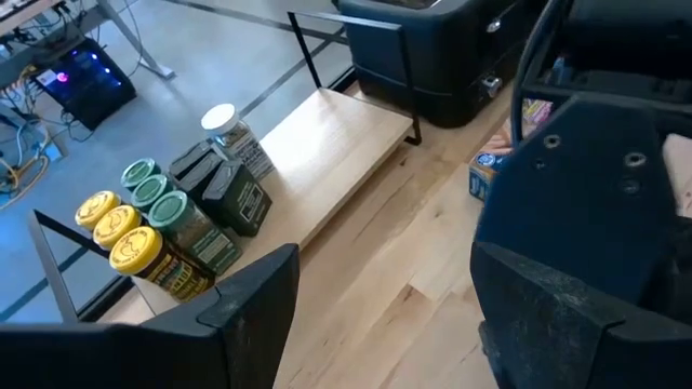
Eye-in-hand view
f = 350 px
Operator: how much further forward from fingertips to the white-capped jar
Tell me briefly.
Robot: 333 millimetres ahead.
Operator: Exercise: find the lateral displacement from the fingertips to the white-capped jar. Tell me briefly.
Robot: My estimate is 159 millimetres to the left.
